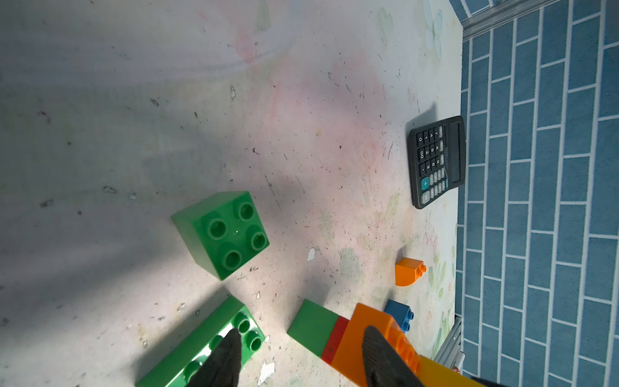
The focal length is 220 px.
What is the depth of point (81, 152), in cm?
9.7
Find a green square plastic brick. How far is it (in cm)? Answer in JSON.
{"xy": [220, 227], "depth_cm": 10.2}
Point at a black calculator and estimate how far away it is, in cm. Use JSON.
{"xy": [435, 141], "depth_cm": 35.3}
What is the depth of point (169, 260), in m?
0.122
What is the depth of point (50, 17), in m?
0.090
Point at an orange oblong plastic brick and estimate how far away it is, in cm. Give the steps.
Position in the image: (411, 269)
Edges: (395, 272), (425, 271)
Size in the image = sqrt((425 - 395)^2 + (272 - 271)^2) = 30 px
Physical size: about 4.1 cm
Depth = focal length * physical size / size in the image = 220 * 4.1 / 30 = 30.1 cm
